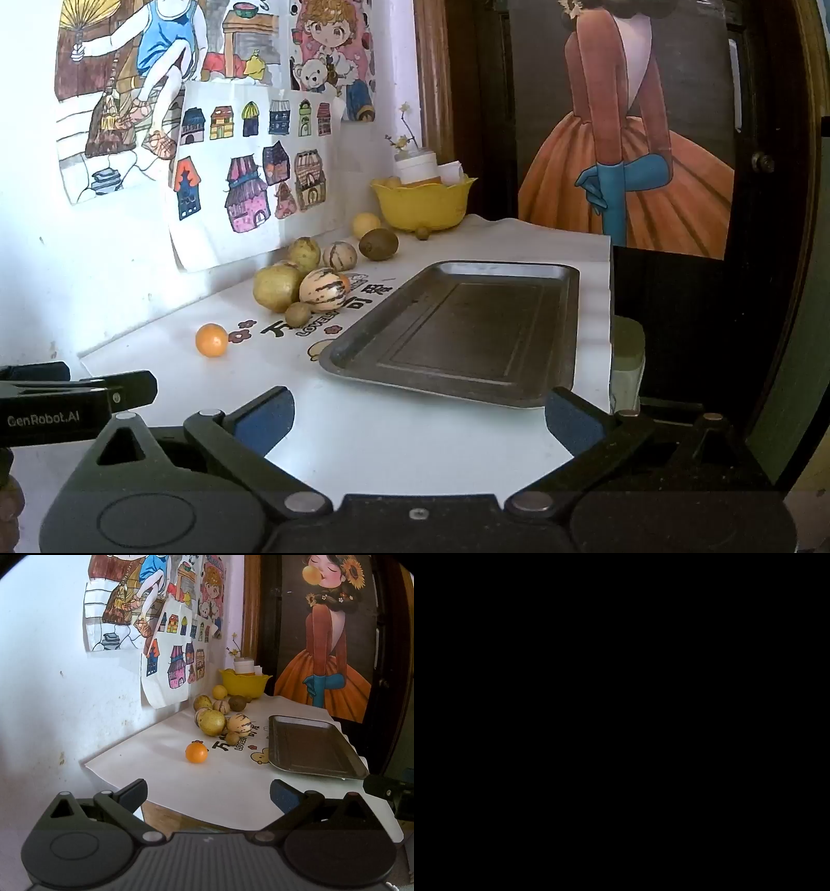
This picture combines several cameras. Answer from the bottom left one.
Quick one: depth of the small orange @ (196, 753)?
Depth: 12 inches.
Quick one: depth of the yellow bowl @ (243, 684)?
Depth: 27 inches.
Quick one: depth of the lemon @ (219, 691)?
Depth: 27 inches.
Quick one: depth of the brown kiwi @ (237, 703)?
Depth: 22 inches.
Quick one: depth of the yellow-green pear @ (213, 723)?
Depth: 15 inches.
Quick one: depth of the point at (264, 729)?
Depth: 18 inches.
